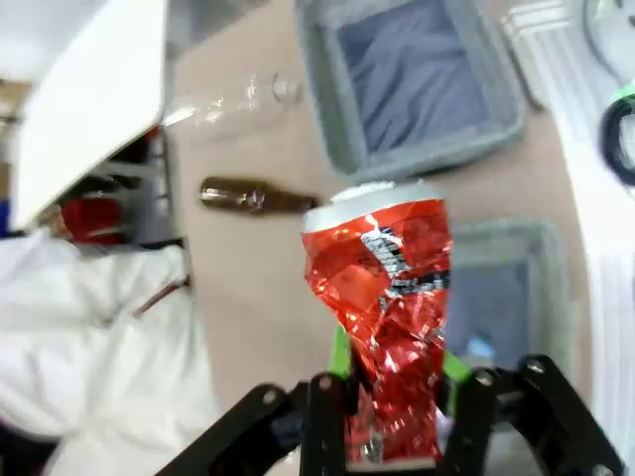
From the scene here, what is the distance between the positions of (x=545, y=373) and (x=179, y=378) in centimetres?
65.2

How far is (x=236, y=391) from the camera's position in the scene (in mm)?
567

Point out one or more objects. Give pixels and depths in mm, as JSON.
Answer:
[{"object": "crushed red can", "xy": [382, 288], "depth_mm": 111}]

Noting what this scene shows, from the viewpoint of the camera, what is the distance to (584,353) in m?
0.334

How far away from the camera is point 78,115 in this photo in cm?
85.0

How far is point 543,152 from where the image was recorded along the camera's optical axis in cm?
35.3

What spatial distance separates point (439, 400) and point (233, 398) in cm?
53.7

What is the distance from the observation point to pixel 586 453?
59mm

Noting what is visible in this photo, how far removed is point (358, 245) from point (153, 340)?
1.985ft

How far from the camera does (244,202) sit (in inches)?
19.27

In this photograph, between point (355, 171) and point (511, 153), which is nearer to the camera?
point (511, 153)

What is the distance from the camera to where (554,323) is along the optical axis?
0.297 m

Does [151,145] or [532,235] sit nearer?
[532,235]

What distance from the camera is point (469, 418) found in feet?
0.261

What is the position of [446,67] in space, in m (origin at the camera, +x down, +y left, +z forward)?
(-0.220, -0.162, 0.395)

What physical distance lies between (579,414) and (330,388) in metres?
0.074

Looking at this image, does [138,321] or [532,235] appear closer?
[532,235]

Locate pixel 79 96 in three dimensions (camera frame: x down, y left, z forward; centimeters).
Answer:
(-44.3, 71.8, 85.6)
